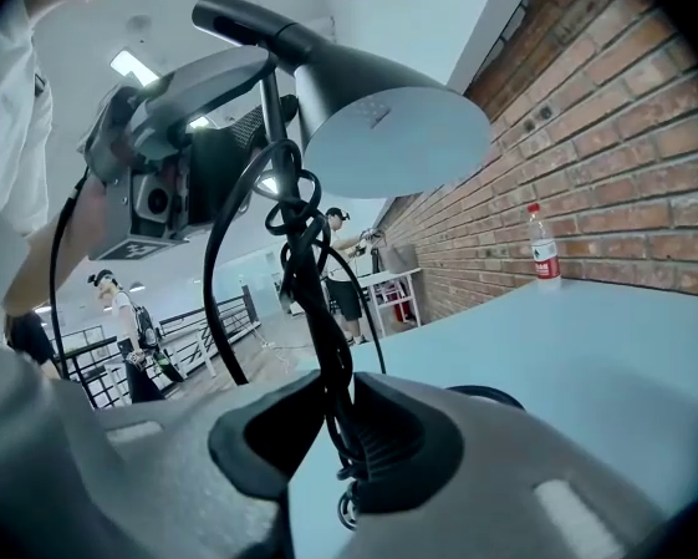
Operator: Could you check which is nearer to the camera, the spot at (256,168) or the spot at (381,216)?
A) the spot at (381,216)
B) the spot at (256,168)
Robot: B
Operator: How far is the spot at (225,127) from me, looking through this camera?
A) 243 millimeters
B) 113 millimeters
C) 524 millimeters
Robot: B
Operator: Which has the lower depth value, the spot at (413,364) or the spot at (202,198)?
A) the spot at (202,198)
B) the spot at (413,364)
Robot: A
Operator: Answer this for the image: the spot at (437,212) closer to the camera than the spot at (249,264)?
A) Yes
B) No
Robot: A
